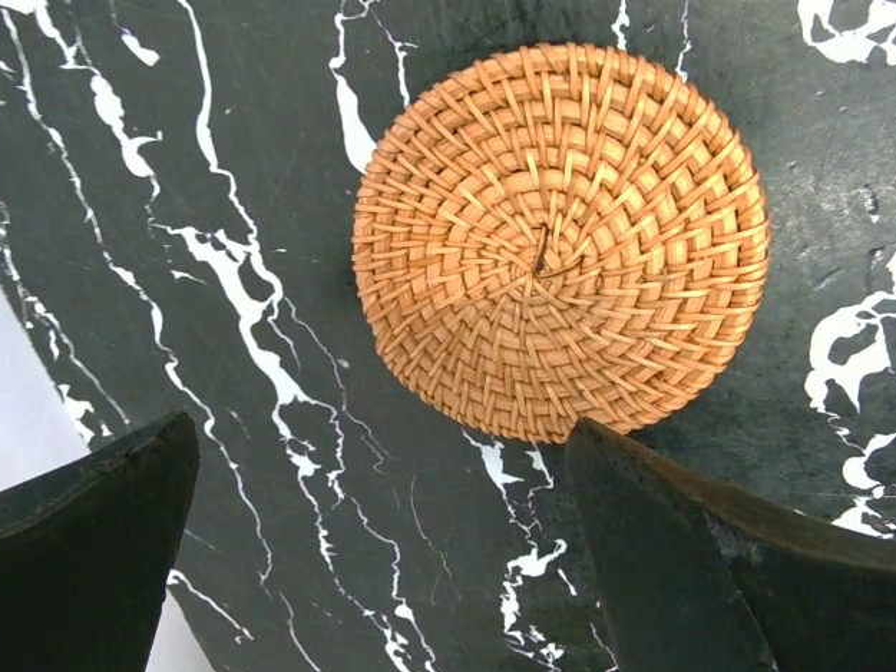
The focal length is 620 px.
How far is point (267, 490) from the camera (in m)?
0.221
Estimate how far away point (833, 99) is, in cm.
12.1
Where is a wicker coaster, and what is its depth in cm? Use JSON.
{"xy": [564, 222], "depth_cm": 14.0}
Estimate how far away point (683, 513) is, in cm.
9.0
